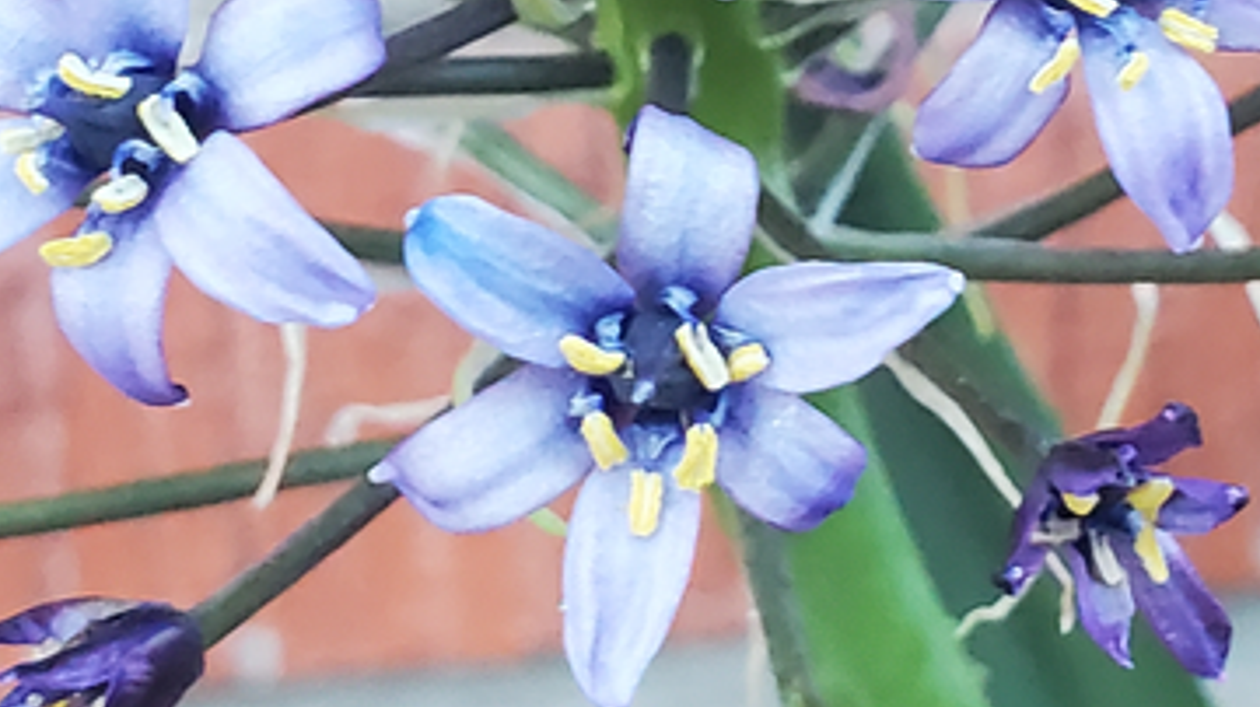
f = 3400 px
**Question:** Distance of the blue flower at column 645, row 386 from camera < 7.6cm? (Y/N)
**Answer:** N

